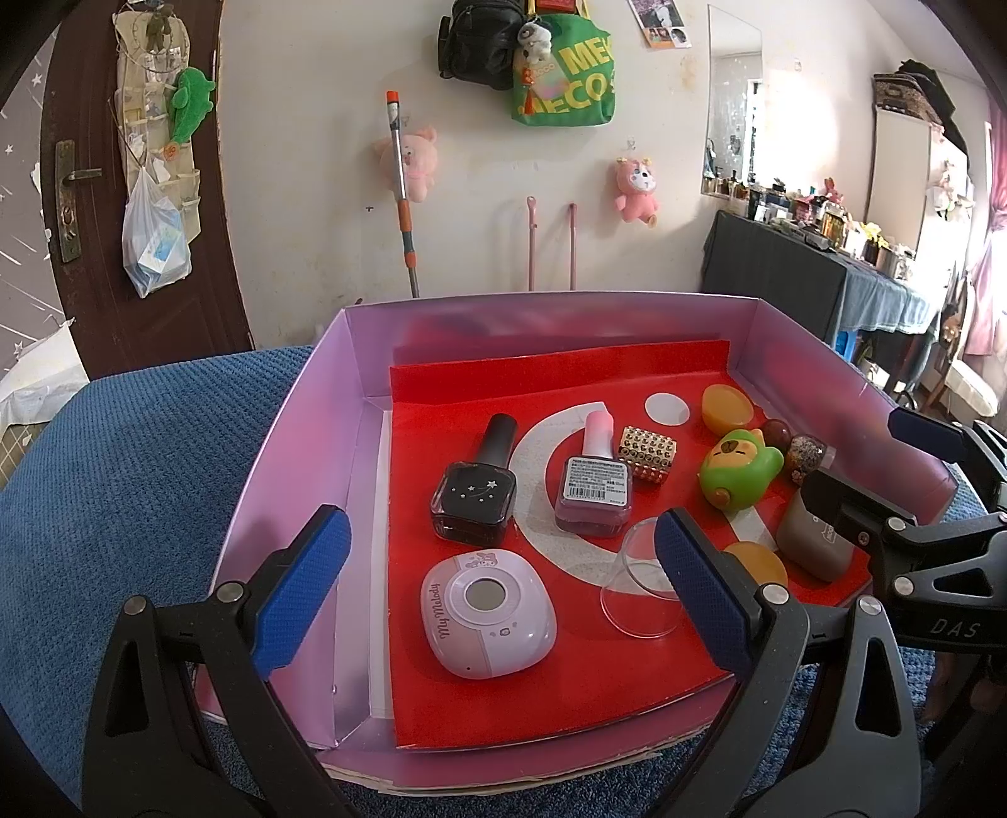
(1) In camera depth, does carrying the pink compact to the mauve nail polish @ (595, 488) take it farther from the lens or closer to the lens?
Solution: farther
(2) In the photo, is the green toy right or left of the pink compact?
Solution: right
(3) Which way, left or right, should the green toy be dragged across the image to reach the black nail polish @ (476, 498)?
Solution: left
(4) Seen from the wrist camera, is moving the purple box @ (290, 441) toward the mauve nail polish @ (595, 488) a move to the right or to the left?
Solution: right
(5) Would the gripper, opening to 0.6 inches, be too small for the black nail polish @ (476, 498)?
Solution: yes
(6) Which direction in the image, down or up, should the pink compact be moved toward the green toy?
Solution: up
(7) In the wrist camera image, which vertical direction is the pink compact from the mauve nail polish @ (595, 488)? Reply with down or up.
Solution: down
